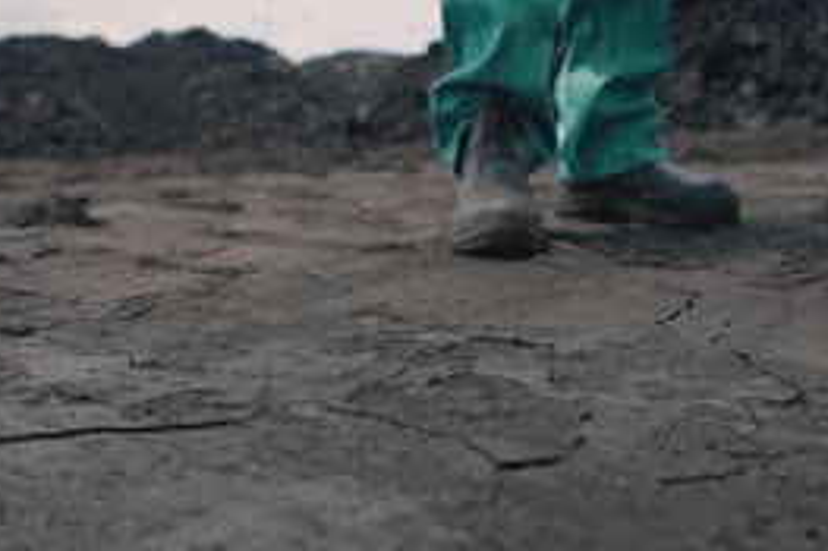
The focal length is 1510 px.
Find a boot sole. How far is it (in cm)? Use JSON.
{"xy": [637, 212], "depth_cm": 215.3}
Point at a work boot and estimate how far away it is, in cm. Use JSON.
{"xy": [653, 199], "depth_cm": 213.2}
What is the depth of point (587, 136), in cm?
214.6
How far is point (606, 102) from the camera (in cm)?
212.6
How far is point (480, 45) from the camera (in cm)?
195.6
